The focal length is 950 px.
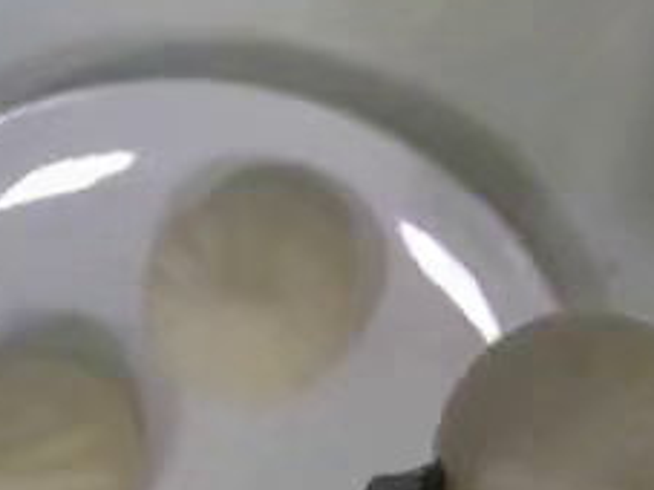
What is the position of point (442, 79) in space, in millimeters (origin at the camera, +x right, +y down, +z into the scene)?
(47, -66, 379)

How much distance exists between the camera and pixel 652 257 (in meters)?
0.37

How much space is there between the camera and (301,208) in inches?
13.89

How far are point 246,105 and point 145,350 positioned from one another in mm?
99

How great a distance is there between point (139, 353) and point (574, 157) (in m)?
0.18

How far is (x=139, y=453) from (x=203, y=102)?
128 millimetres

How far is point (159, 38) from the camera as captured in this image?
0.38 meters

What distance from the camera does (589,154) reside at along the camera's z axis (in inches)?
14.80

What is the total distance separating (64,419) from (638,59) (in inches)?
10.04

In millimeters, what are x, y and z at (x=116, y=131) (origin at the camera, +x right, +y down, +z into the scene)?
(-71, -40, 360)

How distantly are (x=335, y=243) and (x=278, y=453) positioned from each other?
0.282 feet

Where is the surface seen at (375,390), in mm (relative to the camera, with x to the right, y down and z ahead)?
(20, 56, 370)

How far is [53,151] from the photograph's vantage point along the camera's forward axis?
0.36 meters

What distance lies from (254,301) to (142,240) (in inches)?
2.39

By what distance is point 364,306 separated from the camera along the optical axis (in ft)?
1.21

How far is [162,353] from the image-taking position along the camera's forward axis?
353mm

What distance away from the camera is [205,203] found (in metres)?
0.35

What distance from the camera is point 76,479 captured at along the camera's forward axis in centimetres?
33.6
